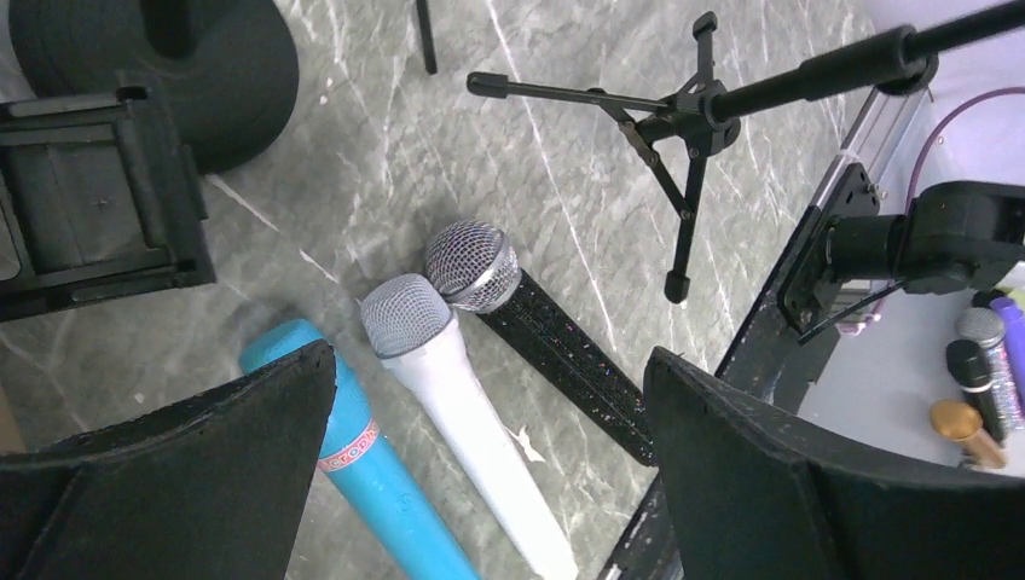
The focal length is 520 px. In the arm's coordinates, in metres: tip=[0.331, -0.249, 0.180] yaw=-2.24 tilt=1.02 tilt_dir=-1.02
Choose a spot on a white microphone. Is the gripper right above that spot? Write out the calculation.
White microphone: pixel (411, 320)
Where the gripper would land: (367, 335)
Error right in the picture ≈ 0.018 m
Error up in the picture ≈ 0.008 m
Picture right, in the arm's axes = (cos(yaw), sin(yaw)) = (cos(-2.24), sin(-2.24)) = (-0.620, -0.784)
Picture up, in the arm's axes = (-sin(yaw), cos(yaw)) = (0.784, -0.620)
Move = error right × picture right + error up × picture up = 0.018 × (-0.620, -0.784) + 0.008 × (0.784, -0.620) = (-0.005, -0.019) m
Target = tip + move = (0.331, -0.249) + (-0.005, -0.019) = (0.326, -0.268) m
Distance to move = √((-0.005)² + (-0.019)²) = 0.01965 m
Lined up (within 0.02 m)? 0.01965 < 0.02, so yes
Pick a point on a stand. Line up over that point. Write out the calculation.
Stand: pixel (215, 47)
Where the gripper would land: (367, 335)
Error right in the picture ≈ -0.073 m
Error up in the picture ≈ 0.133 m
Picture right, in the arm's axes = (cos(yaw), sin(yaw)) = (cos(-2.24), sin(-2.24)) = (-0.620, -0.784)
Picture up, in the arm's axes = (-sin(yaw), cos(yaw)) = (0.784, -0.620)
Move = error right × picture right + error up × picture up = -0.073 × (-0.620, -0.784) + 0.133 × (0.784, -0.620) = (0.150, -0.025) m
Target = tip + move = (0.331, -0.249) + (0.150, -0.025) = (0.481, -0.274) m
Distance to move = √(0.150² + (-0.025)²) = 0.152 m
Lined up before moving (within 0.02 m)? 0.152 ≥ 0.02, so no
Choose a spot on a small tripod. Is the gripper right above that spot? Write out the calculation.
Small tripod: pixel (891, 61)
Where the gripper would land: (367, 335)
Error right in the picture ≈ 0.155 m
Error up in the picture ≈ 0.112 m
Picture right, in the arm's axes = (cos(yaw), sin(yaw)) = (cos(-2.24), sin(-2.24)) = (-0.620, -0.784)
Picture up, in the arm's axes = (-sin(yaw), cos(yaw)) = (0.784, -0.620)
Move = error right × picture right + error up × picture up = 0.155 × (-0.620, -0.784) + 0.112 × (0.784, -0.620) = (-0.008, -0.191) m
Target = tip + move = (0.331, -0.249) + (-0.008, -0.191) = (0.323, -0.440) m
Distance to move = √((-0.008)² + (-0.191)²) = 0.191 m
Lined up (within 0.02 m)? 0.191 ≥ 0.02, so no
